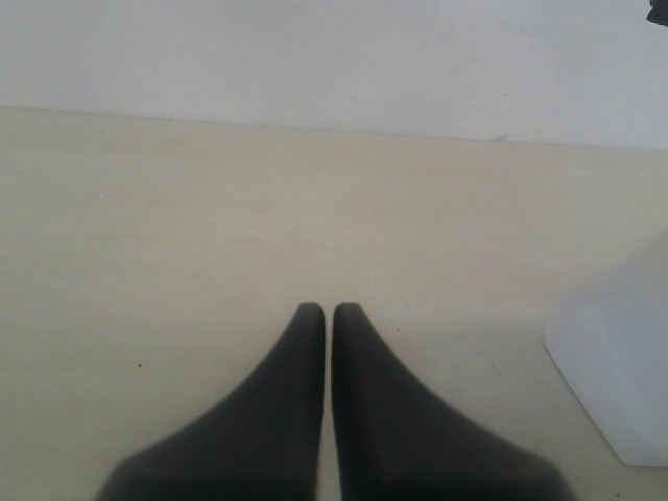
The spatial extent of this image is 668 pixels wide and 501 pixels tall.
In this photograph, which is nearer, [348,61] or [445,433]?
[445,433]

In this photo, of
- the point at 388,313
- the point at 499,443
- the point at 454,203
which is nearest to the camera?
the point at 499,443

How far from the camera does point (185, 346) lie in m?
0.340

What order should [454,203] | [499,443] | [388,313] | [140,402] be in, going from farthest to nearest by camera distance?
1. [454,203]
2. [388,313]
3. [140,402]
4. [499,443]

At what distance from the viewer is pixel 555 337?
1.232 ft

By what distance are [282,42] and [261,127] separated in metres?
0.107

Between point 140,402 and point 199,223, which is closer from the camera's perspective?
point 140,402

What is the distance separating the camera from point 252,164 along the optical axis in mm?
555

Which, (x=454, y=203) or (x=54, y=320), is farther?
(x=454, y=203)

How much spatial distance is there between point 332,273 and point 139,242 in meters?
0.160

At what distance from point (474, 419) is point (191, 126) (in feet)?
1.502

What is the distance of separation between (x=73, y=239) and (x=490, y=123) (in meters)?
0.501

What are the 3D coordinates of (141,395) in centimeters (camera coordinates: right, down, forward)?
(-11.3, 10.0, 30.7)

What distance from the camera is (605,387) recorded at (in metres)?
0.336

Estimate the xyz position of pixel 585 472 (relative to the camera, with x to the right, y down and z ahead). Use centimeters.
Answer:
(14.6, 14.2, 29.9)

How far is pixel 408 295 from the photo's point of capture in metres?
0.408

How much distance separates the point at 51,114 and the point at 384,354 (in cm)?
62.1

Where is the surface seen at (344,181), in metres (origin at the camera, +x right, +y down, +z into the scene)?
(0.014, -0.049, 0.549)

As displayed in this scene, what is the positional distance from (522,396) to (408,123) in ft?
1.296

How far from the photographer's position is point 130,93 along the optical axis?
0.593 m

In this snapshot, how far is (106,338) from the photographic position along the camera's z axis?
0.338 metres

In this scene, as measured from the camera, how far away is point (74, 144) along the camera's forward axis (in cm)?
54.3

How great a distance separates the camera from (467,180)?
585mm
